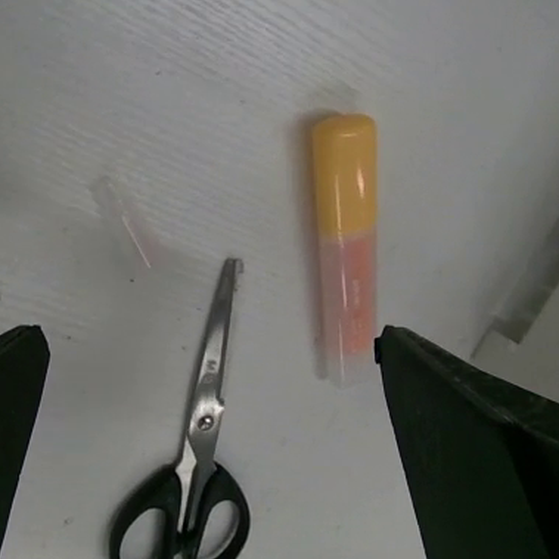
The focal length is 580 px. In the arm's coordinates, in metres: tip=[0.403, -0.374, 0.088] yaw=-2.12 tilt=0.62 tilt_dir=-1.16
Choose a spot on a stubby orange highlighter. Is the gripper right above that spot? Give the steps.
Stubby orange highlighter: at (344, 244)
Spot straight below the gripper: (146, 253)
Error right in the image ≈ 0.072 m
Error up in the image ≈ -0.001 m
Image right, in the arm's axes = (cos(yaw), sin(yaw)) = (cos(-2.12), sin(-2.12)) = (-0.522, -0.853)
Image up, in the arm's axes = (-sin(yaw), cos(yaw)) = (0.853, -0.522)
Move = error right × image right + error up × image up = 0.072 × (-0.522, -0.853) + (-0.001) × (0.853, -0.522) = (-0.038, -0.061) m
Goal = tip + move = (0.403, -0.374) + (-0.038, -0.061) = (0.365, -0.435) m
Length of the move = √((-0.038)² + (-0.061)²) = 0.072 m
Lined up (within 0.02 m)? 0.072 ≥ 0.02, so no
